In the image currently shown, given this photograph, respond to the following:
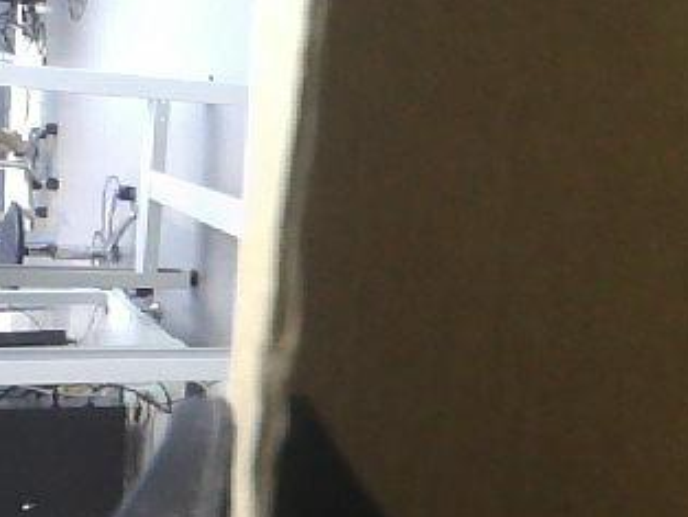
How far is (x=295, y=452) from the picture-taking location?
101 millimetres

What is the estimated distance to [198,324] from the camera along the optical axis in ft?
11.392

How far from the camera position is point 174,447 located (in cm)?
10.3

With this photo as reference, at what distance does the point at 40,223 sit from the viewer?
5.319 metres

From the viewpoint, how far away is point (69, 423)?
11.521 ft

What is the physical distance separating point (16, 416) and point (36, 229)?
2031 mm

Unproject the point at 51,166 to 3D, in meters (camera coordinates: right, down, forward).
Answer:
(-1.506, -0.475, 5.479)

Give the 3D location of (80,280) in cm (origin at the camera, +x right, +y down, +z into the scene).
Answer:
(-89.7, 7.7, 364.5)

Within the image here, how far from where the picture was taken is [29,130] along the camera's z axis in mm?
5597

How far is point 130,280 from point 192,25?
0.895 meters

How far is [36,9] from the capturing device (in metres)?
5.566

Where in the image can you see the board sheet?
[640,157]

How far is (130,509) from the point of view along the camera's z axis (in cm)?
9.2
